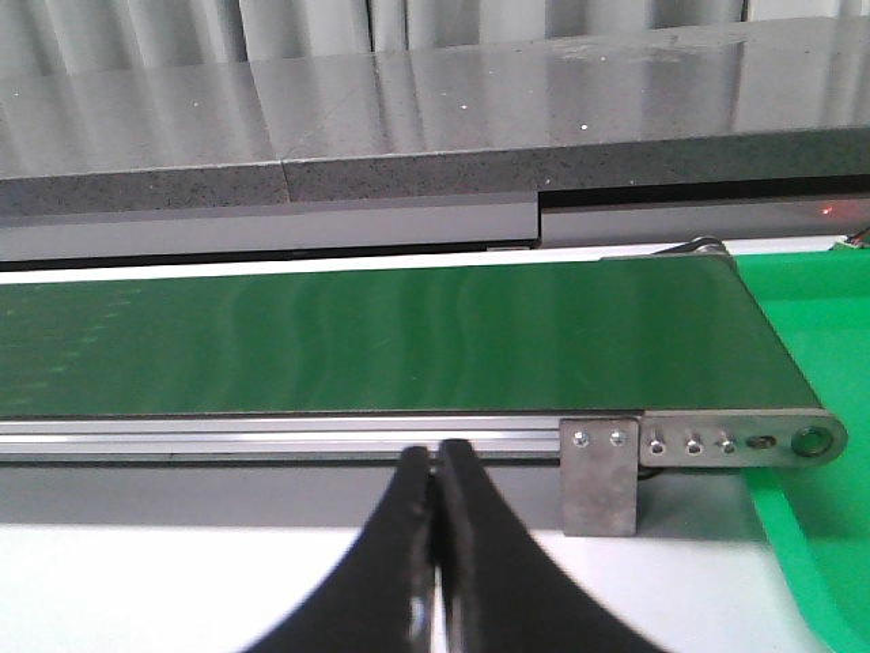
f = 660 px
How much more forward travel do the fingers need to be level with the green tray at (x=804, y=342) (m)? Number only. 0.291
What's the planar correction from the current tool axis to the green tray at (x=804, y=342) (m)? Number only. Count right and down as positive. 0.235, 0.096
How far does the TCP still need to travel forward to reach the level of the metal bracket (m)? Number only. 0.152
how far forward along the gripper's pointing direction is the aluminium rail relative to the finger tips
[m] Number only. 0.173
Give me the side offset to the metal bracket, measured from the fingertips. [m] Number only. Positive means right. 0.073
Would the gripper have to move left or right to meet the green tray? right
